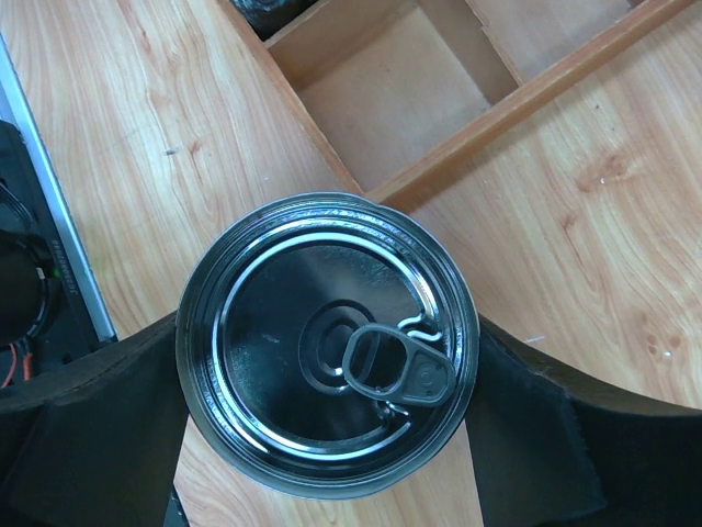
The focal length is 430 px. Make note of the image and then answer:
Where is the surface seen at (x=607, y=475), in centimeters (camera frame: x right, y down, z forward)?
(3.7, 3.1, 6.1)

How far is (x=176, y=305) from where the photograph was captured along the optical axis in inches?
9.62

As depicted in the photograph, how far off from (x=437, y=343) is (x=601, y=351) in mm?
148

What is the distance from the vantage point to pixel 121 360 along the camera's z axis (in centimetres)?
9.4

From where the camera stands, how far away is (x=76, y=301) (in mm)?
247

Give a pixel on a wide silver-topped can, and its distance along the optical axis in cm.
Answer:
(327, 346), 11.4 cm

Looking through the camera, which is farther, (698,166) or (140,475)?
(698,166)

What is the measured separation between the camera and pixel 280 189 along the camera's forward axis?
0.237 meters

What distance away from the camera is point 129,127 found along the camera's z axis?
24.9 centimetres

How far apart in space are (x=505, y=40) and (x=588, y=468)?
217mm

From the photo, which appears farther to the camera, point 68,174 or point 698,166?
point 68,174

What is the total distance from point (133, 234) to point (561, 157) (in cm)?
24.0

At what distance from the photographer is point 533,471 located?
0.273 feet

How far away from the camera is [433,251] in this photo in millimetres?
114

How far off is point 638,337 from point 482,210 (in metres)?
0.101

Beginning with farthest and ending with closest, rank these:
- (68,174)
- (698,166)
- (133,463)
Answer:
(68,174) → (698,166) → (133,463)

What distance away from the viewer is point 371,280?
11.5 cm

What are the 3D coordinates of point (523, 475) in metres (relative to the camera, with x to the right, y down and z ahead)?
(0.037, 0.045, 0.088)
